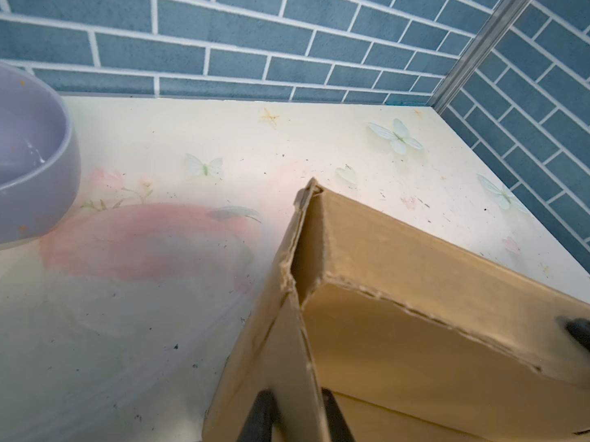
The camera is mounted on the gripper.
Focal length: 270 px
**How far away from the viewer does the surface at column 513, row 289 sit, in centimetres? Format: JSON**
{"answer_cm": 12.0}

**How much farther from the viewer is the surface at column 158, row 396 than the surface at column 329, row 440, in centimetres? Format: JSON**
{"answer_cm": 11.6}

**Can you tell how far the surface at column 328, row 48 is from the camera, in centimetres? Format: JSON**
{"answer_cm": 46.5}

